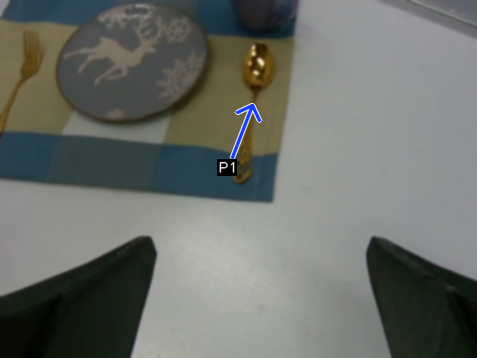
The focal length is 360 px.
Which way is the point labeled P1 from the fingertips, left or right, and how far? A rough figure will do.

9 mm left

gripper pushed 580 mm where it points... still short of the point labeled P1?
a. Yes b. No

b

